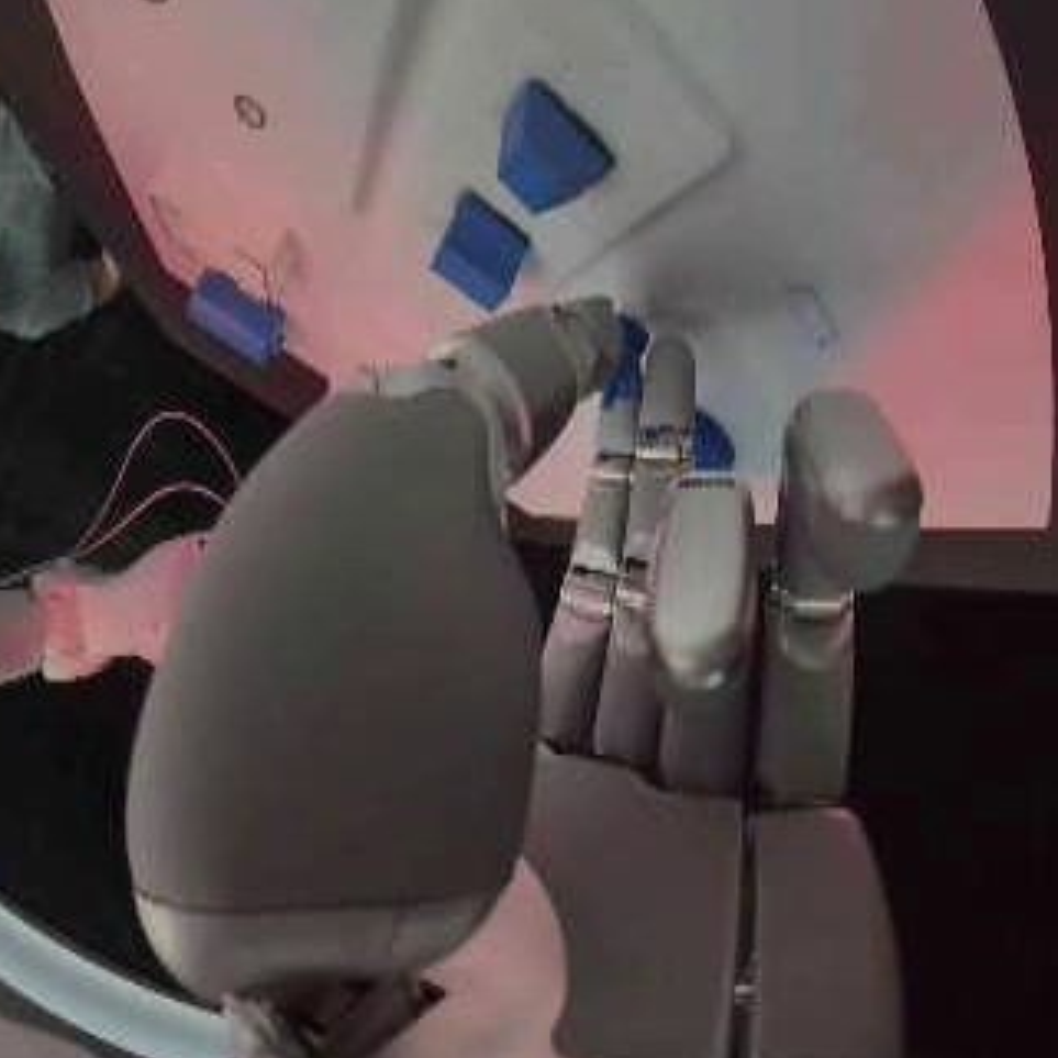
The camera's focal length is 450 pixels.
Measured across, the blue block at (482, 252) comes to 21 mm.
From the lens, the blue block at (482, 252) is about 112 mm away.
